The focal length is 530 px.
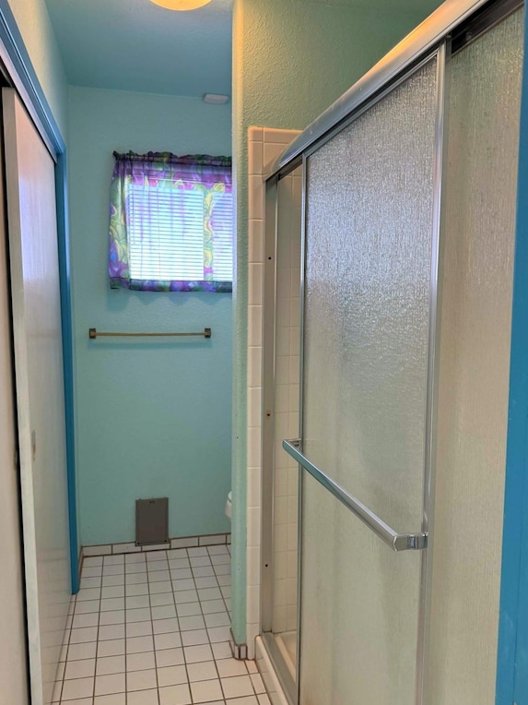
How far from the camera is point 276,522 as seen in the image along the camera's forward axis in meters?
2.01

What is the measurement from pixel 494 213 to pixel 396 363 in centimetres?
36

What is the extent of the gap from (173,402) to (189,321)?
17.9 inches

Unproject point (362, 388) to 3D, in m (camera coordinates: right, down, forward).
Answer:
(0.23, 0.08, 1.23)

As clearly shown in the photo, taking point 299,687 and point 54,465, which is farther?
point 54,465

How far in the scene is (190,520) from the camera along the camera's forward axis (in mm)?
2981

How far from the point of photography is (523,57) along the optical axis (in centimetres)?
65

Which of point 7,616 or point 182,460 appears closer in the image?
point 7,616

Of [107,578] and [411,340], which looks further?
[107,578]

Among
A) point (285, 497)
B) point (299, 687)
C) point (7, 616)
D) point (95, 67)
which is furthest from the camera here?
point (95, 67)

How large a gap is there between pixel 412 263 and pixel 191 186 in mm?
2041

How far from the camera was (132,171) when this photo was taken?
8.91ft

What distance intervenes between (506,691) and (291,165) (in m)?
1.47

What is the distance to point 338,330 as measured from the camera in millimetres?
1370

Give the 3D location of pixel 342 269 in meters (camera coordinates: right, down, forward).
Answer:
(0.20, -0.21, 1.34)

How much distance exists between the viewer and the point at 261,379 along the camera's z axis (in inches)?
77.5

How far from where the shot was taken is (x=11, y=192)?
142 cm

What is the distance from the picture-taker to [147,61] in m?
2.33

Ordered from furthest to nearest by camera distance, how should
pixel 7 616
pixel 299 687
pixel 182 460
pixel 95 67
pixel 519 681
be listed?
pixel 182 460 > pixel 95 67 > pixel 299 687 > pixel 7 616 > pixel 519 681

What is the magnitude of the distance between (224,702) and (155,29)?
2495 mm

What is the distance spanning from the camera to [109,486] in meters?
2.84

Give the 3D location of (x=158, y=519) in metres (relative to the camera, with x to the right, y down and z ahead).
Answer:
(-0.59, 0.93, 2.92)

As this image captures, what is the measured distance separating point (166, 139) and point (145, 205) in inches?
14.2
